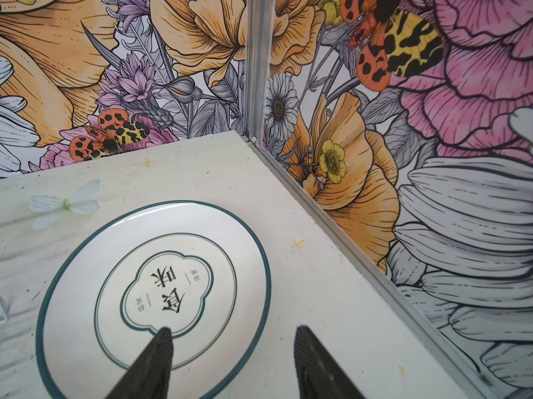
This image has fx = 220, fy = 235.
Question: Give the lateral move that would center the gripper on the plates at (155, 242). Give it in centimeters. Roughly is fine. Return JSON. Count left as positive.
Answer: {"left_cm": 9}

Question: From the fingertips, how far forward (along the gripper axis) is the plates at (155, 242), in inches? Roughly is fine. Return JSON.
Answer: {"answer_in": 6}

